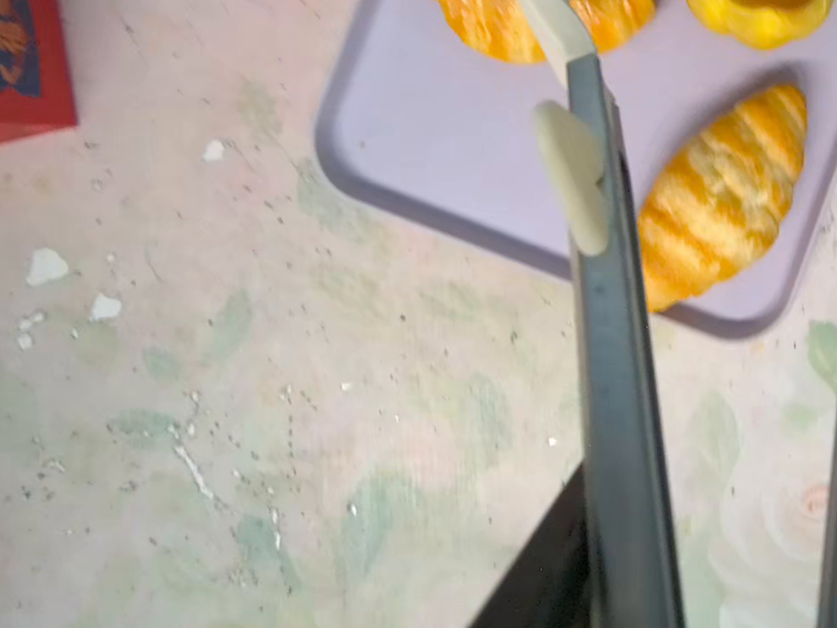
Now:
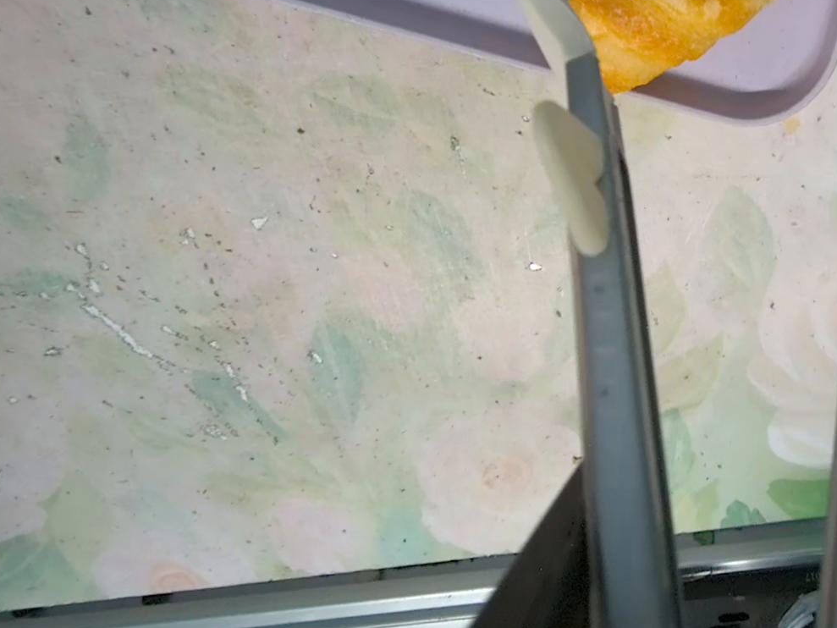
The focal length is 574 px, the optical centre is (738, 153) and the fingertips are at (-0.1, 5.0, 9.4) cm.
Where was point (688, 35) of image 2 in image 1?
[696, 281]
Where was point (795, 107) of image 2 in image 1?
[761, 332]
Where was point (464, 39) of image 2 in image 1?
[538, 264]
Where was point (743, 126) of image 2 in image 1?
[723, 343]
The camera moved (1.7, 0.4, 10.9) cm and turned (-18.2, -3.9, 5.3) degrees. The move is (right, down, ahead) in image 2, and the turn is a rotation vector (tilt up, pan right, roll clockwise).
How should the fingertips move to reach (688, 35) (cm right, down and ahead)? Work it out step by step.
Same point in image 1: (696, 281)
Lens distortion: small, but non-square pixels can throw off triangulation
Estimated depth ≈ 18.5 cm
Right of the camera ≈ -1.6 cm
Down from the camera ≈ -3.5 cm
Offset = (right, down, depth) - fingertips = (-1.6, -3.5, 18.5) - (-0.1, 5.0, 9.4) = (-1.5, -8.5, 9.1) cm
Would the fingertips close on that exact spot? no
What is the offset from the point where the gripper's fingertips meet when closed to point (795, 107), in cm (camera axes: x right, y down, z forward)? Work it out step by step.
Same point in image 1: (761, 332)
Lens distortion: small, but non-square pixels can throw off triangulation
Estimated depth ≈ 21.6 cm
Right of the camera = (x - centre x) × depth / focal length = (795 - 738) × 21.6 / 574 = 2.1 cm
Down from the camera = (y - centre y) × depth / focal length = (107 - 153) × 21.6 / 574 = -1.7 cm
Offset = (right, down, depth) - fingertips = (2.1, -1.7, 21.6) - (-0.1, 5.0, 9.4) = (2.2, -6.7, 12.2) cm
Would the fingertips close on that exact spot? no
